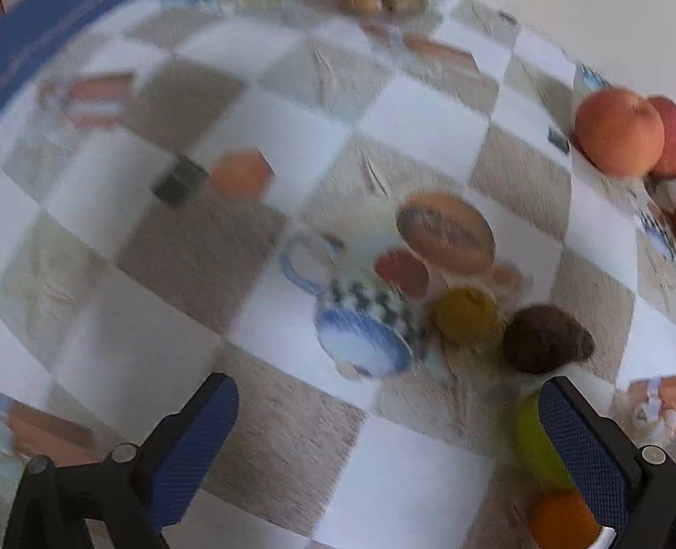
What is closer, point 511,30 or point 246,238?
point 246,238

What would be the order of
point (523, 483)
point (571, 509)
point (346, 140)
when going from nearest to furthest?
point (571, 509) → point (523, 483) → point (346, 140)

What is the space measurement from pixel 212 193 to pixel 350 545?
0.17m

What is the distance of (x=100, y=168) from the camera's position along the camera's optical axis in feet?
0.51

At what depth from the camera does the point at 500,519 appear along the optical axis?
128mm

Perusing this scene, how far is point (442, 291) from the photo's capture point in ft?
0.53

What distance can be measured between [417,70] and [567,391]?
0.677ft

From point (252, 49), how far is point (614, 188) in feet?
0.89

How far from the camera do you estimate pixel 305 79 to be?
18.8cm

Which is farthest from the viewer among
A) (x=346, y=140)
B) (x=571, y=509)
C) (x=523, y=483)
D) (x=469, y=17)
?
(x=469, y=17)

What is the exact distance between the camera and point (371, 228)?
6.50 inches

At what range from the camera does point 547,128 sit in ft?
0.69

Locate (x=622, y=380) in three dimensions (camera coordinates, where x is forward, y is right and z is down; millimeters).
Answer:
(155, 161, 63)

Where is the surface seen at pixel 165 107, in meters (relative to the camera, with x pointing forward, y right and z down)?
(0.172, -0.100, -0.091)

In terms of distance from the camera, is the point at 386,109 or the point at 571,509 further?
the point at 386,109

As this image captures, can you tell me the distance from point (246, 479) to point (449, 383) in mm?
96

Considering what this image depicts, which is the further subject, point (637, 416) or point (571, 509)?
point (637, 416)

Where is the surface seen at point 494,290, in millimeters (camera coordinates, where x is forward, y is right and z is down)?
(164, 75, 8)

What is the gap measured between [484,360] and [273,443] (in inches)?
3.93

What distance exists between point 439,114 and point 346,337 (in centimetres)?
14.0

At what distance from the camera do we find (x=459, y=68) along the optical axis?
21.7cm

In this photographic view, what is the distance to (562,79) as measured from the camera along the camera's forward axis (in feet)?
0.80

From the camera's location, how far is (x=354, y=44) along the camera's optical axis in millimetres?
206
